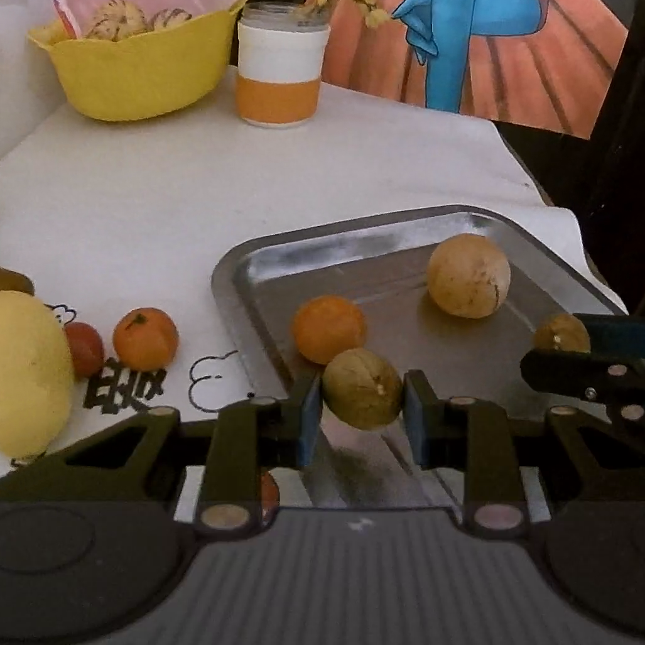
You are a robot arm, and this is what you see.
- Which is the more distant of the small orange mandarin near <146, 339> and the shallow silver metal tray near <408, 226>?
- Probably the shallow silver metal tray.
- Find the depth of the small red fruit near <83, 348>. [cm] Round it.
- Its depth is about 17 cm.
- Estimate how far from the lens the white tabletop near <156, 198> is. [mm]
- Roughly 294 mm.
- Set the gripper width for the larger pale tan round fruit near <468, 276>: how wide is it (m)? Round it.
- 0.04 m
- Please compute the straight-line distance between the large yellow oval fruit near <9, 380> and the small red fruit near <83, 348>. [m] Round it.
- About 0.05 m apart.
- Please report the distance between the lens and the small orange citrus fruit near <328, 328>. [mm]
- I'd say 196 mm.
